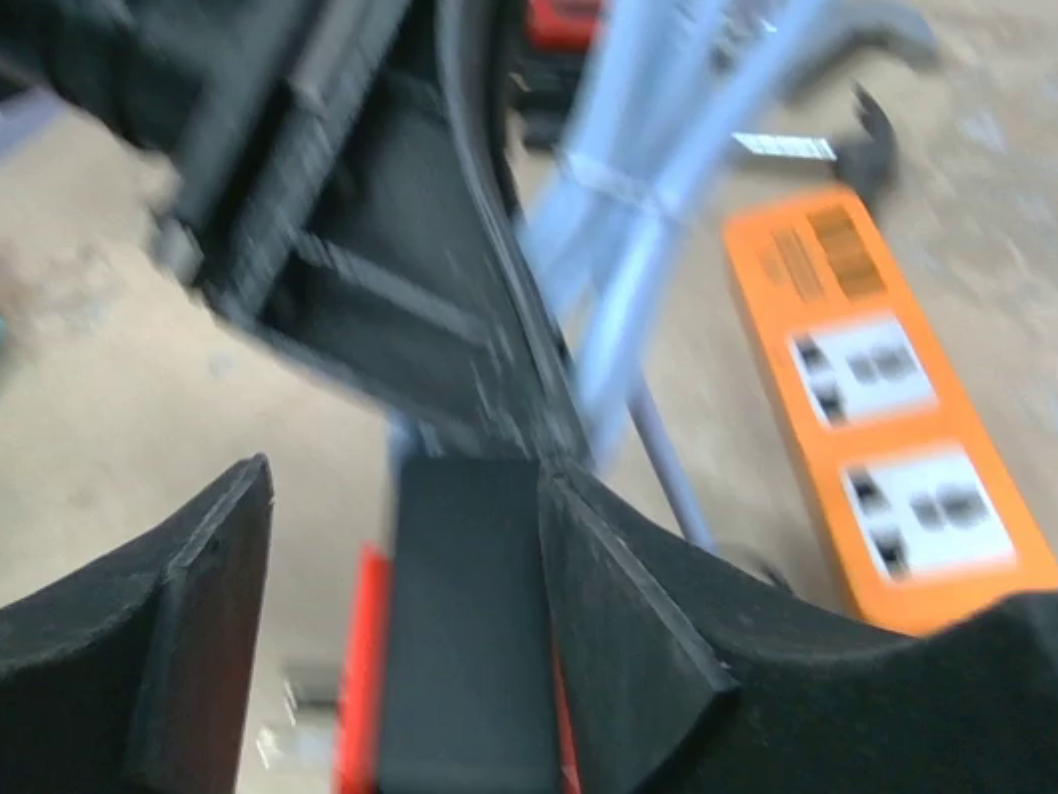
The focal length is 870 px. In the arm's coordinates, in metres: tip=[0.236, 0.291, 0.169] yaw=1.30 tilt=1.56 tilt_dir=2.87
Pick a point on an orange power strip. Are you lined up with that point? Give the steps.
Orange power strip: pixel (921, 513)
Going straight down, the gripper lands at: (426, 509)
Gap right in the image ≈ 0.102 m
Gap up in the image ≈ 0.041 m
Image right, in the arm's axes = (cos(yaw), sin(yaw)) = (cos(1.30), sin(1.30)) = (0.267, 0.964)
Image up, in the arm's axes = (-sin(yaw), cos(yaw)) = (-0.964, 0.267)
Move = gap right · image right + gap up · image up = 0.102 · (0.267, 0.964) + 0.041 · (-0.964, 0.267) = (-0.012, 0.109) m
New position = tip + move = (0.236, 0.291) + (-0.012, 0.109) = (0.224, 0.400) m
Distance to move = √((-0.012)² + 0.109²) = 0.110 m
Lined up (within 0.02 m)? 0.110 ≥ 0.02, so no
